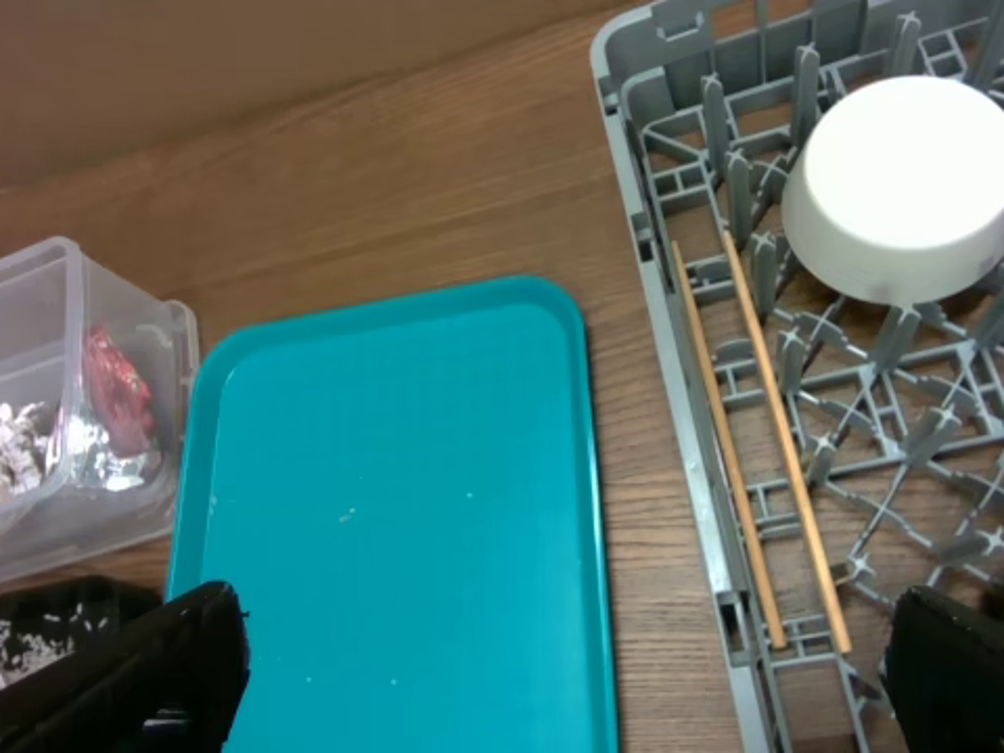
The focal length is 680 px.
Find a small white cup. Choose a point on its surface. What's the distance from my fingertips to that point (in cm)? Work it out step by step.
Where the fingertips would meet: pixel (563, 623), depth ≈ 9.5 cm
Small white cup: pixel (902, 189), depth ≈ 32.6 cm
Ahead = object depth - fingertip depth = 32.6 - 9.5 = 23.1 cm
Right of the fingertips ≈ 16.3 cm
Down from the fingertips ≈ -12.4 cm
Straight-line distance = √(ahead² + right² + down²) = √(23.1² + 16.3² + (-12.4)²) = 30.9 cm
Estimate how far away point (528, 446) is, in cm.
43.4
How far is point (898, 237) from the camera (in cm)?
32.1
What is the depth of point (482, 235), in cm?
50.1
